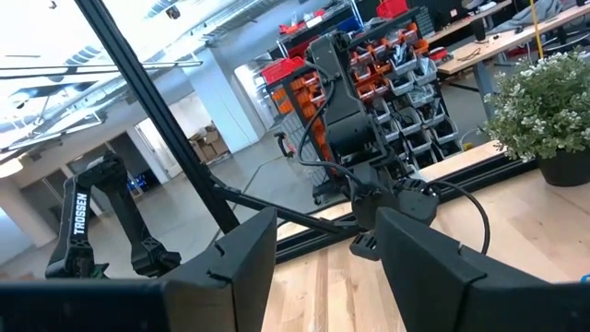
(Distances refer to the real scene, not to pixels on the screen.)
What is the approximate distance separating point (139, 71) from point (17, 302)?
0.655 meters

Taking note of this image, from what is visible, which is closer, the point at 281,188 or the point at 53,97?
the point at 281,188

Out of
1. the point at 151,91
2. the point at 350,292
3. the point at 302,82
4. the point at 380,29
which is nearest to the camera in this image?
the point at 350,292

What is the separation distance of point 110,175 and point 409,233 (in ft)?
2.589

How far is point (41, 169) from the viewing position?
4898mm

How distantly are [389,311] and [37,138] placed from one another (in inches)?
238.60

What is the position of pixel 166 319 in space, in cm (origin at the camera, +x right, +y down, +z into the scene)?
(-1.6, 1.8, 3.5)

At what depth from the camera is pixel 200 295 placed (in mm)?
44

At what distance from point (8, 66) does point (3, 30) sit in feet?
1.255

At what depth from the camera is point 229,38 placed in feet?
16.998

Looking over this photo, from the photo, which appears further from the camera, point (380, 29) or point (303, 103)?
point (303, 103)

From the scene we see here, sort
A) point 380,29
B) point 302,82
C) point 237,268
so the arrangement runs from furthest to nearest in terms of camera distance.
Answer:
point 302,82 > point 380,29 > point 237,268

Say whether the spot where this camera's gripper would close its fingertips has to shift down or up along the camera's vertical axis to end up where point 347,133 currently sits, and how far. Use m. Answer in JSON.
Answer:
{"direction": "up", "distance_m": 0.070}

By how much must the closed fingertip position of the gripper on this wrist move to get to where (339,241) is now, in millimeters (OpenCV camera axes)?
(88, 147, 564)

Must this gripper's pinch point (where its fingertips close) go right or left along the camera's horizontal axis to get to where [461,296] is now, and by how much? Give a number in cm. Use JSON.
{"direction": "right", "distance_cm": 2.2}

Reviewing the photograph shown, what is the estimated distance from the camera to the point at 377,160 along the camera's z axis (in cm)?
45.3

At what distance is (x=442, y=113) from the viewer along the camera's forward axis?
205.7 centimetres

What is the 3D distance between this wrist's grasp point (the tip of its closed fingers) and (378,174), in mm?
354

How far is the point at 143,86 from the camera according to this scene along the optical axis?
1.941 feet

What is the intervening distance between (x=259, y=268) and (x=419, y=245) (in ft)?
0.135

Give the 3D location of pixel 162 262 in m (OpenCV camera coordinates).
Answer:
(-0.333, 0.236, 0.740)

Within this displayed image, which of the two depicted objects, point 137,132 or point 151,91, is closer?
point 151,91

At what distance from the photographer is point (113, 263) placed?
12.261 feet

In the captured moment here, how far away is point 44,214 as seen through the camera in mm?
4900

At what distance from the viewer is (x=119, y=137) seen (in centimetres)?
515.6

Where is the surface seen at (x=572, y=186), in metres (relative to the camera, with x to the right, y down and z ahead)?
(0.459, 0.032, 0.491)

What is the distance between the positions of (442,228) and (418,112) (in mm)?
1750
